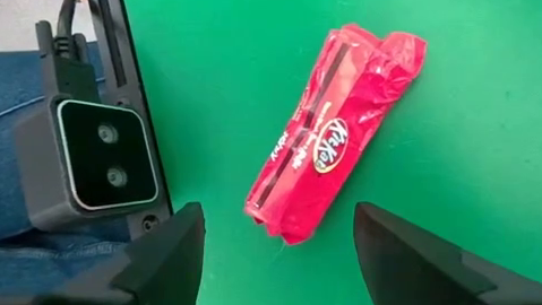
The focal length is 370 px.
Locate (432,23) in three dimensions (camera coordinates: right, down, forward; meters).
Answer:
(0.058, -0.047, 0.137)

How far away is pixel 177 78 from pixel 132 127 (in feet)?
0.106

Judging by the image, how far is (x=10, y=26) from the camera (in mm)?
1358

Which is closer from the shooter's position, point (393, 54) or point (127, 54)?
point (393, 54)

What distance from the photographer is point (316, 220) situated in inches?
5.40

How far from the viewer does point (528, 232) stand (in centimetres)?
12.5

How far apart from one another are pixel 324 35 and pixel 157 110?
84 mm

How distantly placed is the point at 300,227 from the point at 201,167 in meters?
0.056

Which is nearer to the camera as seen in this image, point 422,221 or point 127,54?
point 422,221

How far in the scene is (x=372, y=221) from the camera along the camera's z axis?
3.85 inches

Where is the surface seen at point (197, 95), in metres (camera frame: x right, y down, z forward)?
(-0.034, -0.026, 0.168)

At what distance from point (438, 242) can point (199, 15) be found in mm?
141

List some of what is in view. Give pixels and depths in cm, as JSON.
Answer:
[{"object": "red candy", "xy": [333, 141], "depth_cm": 13.0}]

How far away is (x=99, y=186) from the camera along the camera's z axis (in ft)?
0.436

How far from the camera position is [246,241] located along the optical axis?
15.8 cm

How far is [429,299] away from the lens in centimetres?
7.4

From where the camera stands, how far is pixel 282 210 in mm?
133

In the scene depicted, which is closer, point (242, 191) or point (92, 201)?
point (92, 201)
